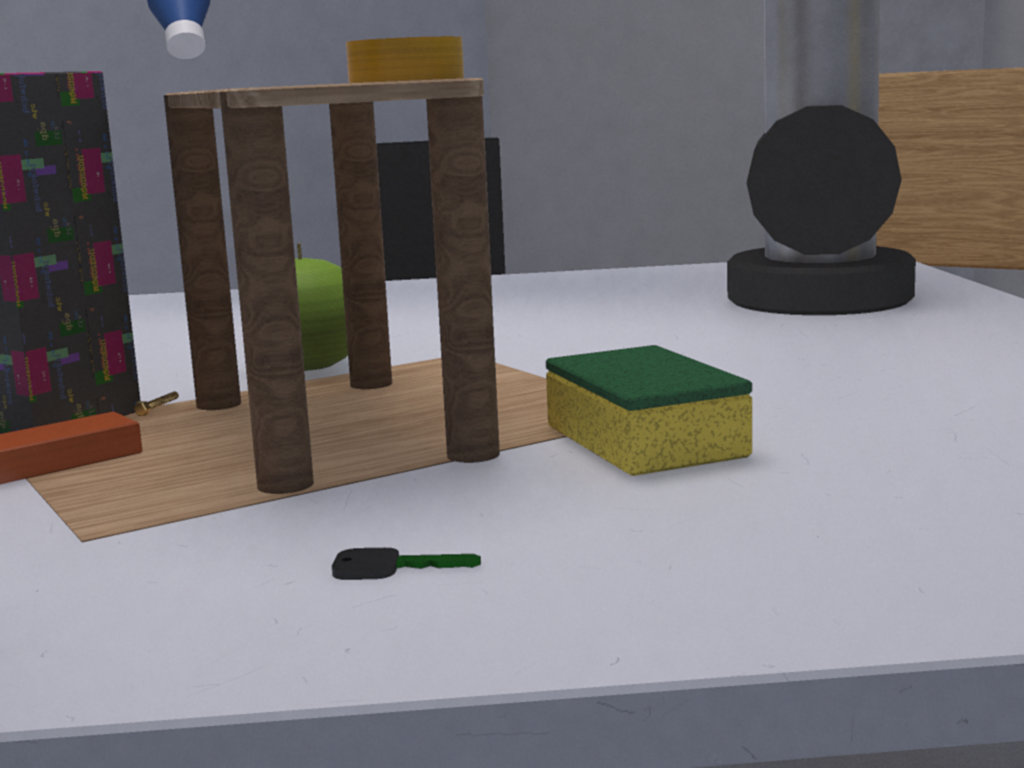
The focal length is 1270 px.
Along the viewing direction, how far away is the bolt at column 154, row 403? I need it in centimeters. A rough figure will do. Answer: 73 centimetres.
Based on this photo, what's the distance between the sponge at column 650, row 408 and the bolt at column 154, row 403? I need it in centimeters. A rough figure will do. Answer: 31 centimetres.
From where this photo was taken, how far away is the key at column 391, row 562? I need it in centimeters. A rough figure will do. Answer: 47 centimetres.
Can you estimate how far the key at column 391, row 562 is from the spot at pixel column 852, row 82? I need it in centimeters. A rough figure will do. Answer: 60 centimetres.
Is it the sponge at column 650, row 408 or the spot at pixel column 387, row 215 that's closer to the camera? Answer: The sponge at column 650, row 408.
